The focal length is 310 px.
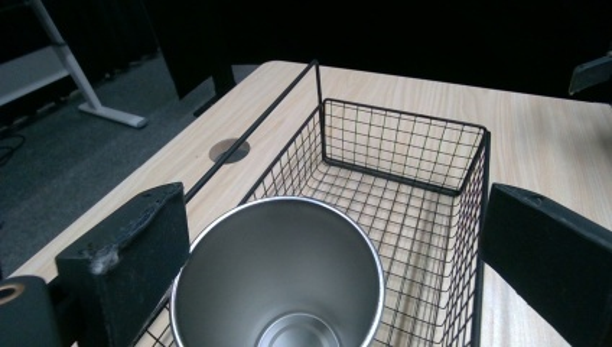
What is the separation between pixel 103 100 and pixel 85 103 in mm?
94

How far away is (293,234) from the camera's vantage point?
170mm

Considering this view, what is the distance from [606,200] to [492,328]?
0.188 m

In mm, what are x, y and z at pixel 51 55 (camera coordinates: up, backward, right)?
(582, -1534, -1258)

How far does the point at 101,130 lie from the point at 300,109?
1649 mm

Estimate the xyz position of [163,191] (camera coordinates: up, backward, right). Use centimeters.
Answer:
(-0.4, -7.8, -3.6)

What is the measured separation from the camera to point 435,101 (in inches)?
16.98

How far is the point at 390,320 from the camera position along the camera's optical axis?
22.4 centimetres

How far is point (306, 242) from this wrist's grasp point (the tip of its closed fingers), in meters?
0.065

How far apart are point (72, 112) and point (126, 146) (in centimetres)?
62.2

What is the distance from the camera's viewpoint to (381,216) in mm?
292

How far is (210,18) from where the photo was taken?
1.194m

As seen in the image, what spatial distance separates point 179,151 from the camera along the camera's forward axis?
1.274 feet

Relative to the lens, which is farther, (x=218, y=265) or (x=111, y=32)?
(x=111, y=32)

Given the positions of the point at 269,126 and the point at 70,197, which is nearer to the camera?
the point at 269,126

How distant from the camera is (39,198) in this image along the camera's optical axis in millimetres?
1308

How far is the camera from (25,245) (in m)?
1.133

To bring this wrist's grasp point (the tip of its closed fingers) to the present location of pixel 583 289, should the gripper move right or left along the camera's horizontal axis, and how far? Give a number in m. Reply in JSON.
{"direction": "right", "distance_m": 0.046}

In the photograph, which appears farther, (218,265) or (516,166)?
(516,166)

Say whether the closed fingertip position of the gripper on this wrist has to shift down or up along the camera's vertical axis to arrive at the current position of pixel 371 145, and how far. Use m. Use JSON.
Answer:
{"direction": "up", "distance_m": 0.041}

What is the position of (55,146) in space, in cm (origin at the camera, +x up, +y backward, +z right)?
(13.8, -158.8, -128.1)

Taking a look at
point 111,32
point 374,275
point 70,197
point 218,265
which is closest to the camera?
point 374,275

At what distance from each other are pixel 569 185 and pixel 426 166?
13.5 centimetres

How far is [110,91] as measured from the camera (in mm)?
2013

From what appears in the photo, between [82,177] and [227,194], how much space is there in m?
1.406

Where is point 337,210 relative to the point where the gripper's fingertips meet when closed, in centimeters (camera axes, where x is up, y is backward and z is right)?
(-1.0, -3.4, 0.5)

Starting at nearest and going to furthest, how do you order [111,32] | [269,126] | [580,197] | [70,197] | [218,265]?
1. [218,265]
2. [580,197]
3. [269,126]
4. [70,197]
5. [111,32]
